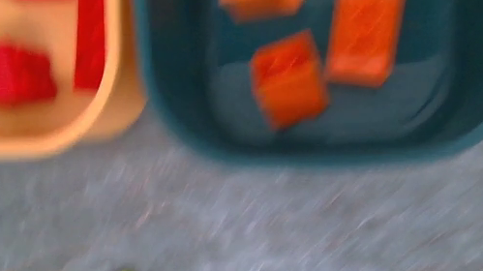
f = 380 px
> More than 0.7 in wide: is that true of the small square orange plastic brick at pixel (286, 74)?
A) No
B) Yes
B)
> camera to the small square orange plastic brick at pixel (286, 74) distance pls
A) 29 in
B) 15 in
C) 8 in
C)
